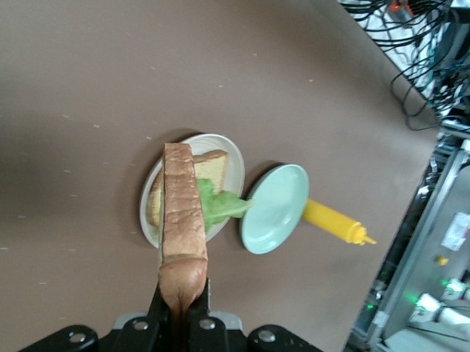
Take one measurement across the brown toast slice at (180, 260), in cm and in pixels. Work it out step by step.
True size: about 1.8 cm
Edge pixels: (161, 260), (207, 262)
Size in pixels = sqrt((207 - 161)^2 + (262 - 260)^2) = 46 px
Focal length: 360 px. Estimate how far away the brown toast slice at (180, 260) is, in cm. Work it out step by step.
Depth = focal length * true size / size in pixels = 360 * 1.8 / 46 = 14.1 cm
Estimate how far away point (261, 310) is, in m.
0.889
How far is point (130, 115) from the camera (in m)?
0.455
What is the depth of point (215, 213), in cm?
56.1
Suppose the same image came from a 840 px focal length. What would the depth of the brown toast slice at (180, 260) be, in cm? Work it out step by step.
Depth = focal length * true size / size in pixels = 840 * 1.8 / 46 = 32.9 cm
